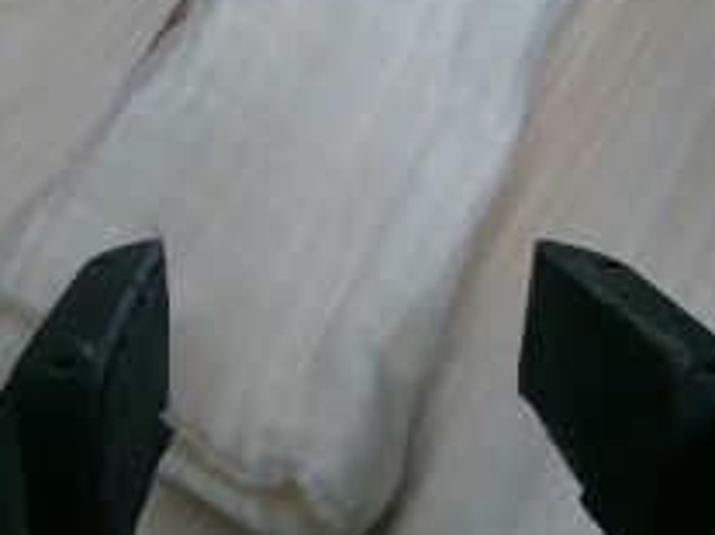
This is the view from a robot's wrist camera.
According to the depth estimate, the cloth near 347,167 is 0.119 m from the camera.
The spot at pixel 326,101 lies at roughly 0.125 m from the camera.
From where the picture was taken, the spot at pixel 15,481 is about 0.058 m away.
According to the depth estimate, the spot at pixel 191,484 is 0.119 m from the camera.
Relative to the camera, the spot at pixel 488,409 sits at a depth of 0.135 m.
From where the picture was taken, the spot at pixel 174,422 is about 0.099 m away.
